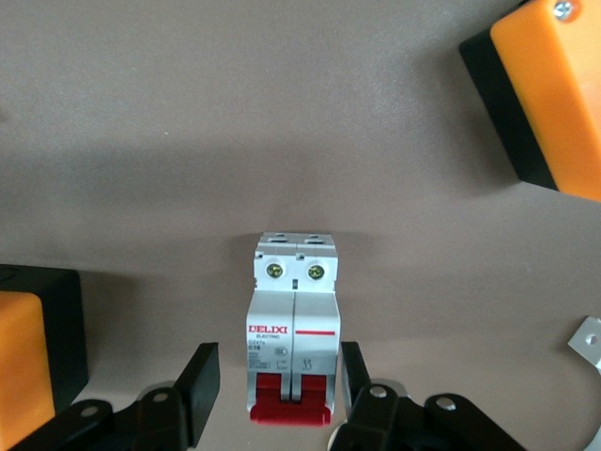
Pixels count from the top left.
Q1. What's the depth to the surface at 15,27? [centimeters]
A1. 16.8 cm

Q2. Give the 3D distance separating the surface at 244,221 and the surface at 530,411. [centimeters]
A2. 20.8 cm

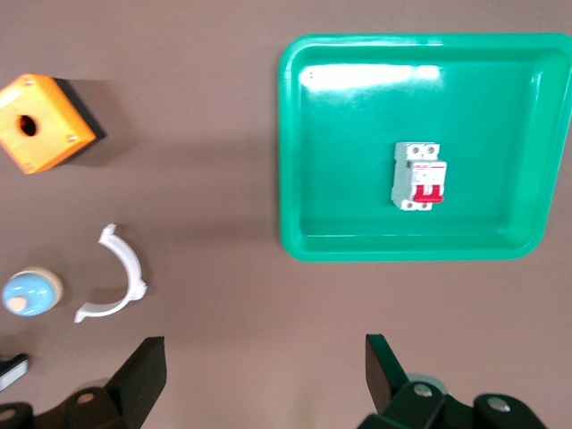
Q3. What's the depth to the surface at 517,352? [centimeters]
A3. 51.9 cm

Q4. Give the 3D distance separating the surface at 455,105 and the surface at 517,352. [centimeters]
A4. 38.6 cm

